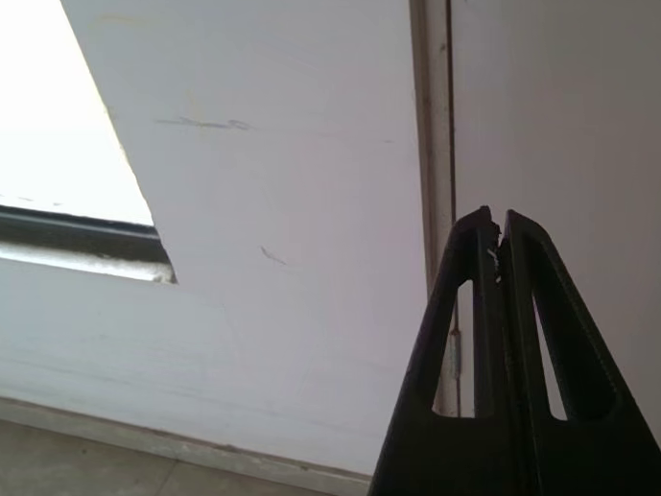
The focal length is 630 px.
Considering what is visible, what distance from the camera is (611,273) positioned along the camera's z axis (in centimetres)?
72.5

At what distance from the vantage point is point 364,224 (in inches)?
30.74

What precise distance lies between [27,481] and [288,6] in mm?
1205

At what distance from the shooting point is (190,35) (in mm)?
694

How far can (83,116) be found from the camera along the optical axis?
936 millimetres

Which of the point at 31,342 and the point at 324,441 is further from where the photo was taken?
the point at 31,342

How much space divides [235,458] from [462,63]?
941 mm

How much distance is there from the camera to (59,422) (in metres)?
1.450

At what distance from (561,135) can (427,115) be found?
0.146 m

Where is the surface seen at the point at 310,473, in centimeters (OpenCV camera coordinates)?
(-3.4, 43.2, 122.6)

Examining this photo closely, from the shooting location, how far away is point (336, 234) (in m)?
0.809

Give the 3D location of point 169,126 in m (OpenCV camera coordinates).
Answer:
(-0.184, -0.144, 0.789)

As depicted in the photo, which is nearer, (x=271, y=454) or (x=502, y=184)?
(x=502, y=184)

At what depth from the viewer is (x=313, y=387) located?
1051mm

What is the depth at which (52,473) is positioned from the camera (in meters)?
1.412

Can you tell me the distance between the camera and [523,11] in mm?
574

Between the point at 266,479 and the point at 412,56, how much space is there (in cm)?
96.3

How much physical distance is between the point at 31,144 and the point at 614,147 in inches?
32.60

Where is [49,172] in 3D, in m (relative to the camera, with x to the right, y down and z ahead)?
(-0.417, -0.115, 1.045)

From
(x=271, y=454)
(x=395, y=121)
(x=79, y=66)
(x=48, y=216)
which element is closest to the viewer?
(x=395, y=121)

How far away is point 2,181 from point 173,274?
335 mm

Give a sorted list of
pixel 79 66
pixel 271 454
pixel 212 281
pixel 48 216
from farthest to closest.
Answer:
pixel 271 454 → pixel 48 216 → pixel 212 281 → pixel 79 66

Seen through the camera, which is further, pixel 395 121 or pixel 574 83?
pixel 395 121
